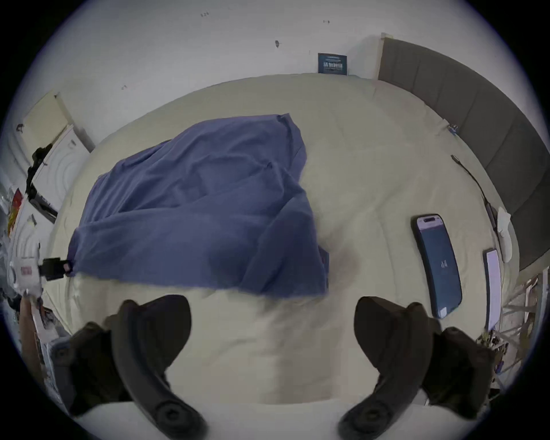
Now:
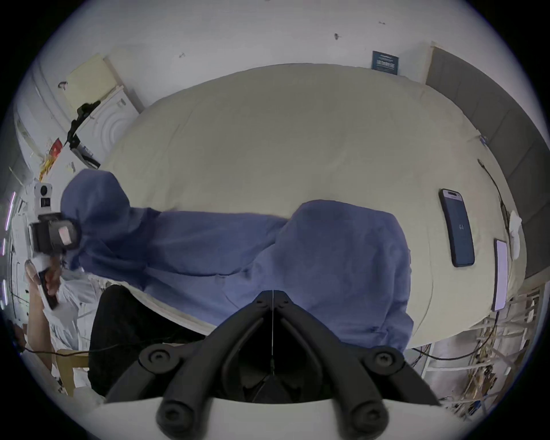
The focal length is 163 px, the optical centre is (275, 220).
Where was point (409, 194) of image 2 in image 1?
[368, 244]
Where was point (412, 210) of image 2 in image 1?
[374, 267]
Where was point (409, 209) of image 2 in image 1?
[368, 269]
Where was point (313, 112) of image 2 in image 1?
hidden
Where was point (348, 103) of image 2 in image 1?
hidden
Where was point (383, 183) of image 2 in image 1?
[327, 238]
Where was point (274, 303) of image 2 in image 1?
on the gripper
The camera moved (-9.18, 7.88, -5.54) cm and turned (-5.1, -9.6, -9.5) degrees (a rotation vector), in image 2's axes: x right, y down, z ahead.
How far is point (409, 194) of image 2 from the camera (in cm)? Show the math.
Same point in image 1: (368, 244)
Lens distortion: too large to triangulate
Depth ~ 21.3 cm
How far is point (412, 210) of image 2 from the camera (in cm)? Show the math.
Same point in image 1: (374, 267)
Lens distortion: too large to triangulate
Depth ~ 20.2 cm
